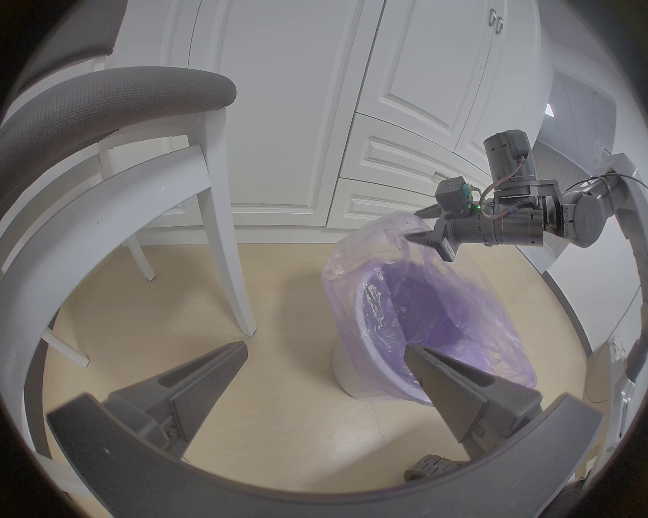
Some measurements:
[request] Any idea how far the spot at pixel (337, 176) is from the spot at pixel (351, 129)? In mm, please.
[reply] 137 mm
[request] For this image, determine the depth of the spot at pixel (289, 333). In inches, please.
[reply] 15.6 in
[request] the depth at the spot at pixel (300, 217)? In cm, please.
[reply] 54.7 cm
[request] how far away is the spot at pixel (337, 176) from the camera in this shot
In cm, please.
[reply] 47.3 cm
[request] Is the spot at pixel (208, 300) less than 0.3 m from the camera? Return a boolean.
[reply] False
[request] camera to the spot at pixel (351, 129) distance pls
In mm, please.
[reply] 381 mm
